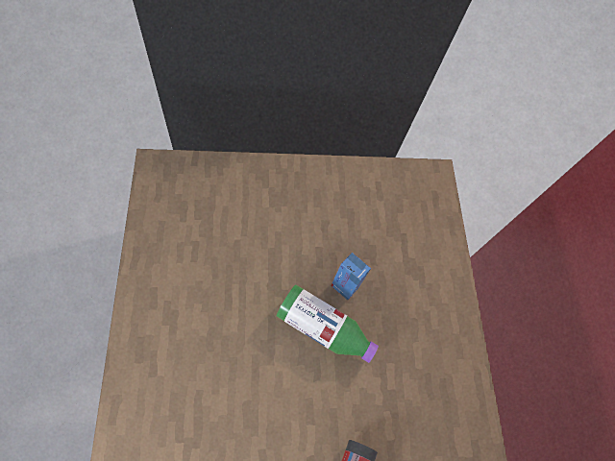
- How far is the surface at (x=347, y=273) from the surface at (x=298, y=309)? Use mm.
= 93
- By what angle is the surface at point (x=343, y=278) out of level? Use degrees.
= 90
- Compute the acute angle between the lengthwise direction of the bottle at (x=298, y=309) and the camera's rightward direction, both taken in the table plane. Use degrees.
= 31
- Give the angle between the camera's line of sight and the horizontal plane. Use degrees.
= 64
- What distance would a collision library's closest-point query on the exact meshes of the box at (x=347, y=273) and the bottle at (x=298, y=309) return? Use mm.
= 34
